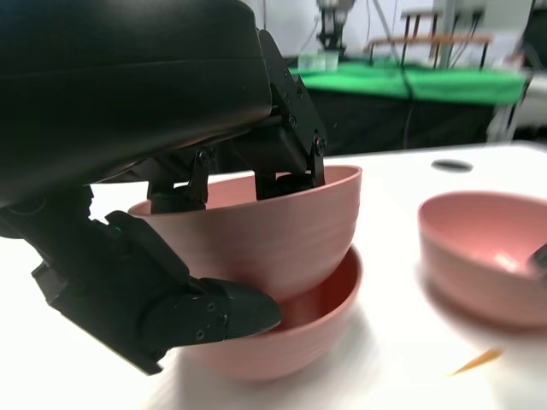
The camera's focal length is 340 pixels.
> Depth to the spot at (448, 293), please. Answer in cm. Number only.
23.5
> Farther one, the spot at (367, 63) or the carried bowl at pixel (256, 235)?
spot at (367, 63)
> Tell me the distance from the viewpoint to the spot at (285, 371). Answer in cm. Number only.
16.3
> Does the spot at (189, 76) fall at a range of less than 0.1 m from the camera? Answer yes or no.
yes
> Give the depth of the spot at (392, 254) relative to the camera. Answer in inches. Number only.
12.0
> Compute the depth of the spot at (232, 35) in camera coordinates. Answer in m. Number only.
0.079
